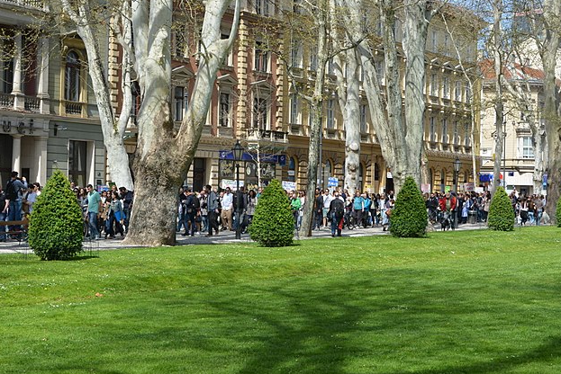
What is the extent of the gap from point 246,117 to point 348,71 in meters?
19.4

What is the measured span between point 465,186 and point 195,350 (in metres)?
52.1

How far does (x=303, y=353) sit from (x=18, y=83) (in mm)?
32908

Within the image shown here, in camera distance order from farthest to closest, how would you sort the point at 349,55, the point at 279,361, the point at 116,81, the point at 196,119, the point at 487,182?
the point at 487,182
the point at 116,81
the point at 349,55
the point at 196,119
the point at 279,361

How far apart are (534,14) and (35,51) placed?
70.1 feet

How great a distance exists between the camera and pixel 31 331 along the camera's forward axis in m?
11.7

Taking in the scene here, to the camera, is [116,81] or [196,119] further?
[116,81]

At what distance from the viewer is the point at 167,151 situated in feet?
76.3

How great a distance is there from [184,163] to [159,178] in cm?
69

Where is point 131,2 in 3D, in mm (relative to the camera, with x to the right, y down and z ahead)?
(-3818, -4728, 25276)

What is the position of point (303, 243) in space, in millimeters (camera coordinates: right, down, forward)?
(606, 1512, 26555)

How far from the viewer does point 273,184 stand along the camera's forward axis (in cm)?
2479

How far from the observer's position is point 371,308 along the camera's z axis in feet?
46.1

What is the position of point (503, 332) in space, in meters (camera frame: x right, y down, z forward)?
(2.62, 1.70, 11.54)

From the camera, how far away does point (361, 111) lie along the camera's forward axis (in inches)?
2576

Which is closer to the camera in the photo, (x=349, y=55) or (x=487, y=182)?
(x=349, y=55)

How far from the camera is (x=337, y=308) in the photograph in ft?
46.2

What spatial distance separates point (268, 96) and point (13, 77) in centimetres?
1819

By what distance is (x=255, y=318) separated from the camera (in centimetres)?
1292

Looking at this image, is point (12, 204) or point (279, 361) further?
point (12, 204)

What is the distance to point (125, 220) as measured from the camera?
29580mm

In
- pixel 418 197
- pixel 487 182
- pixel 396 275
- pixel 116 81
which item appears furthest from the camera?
pixel 487 182

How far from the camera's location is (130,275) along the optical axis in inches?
685
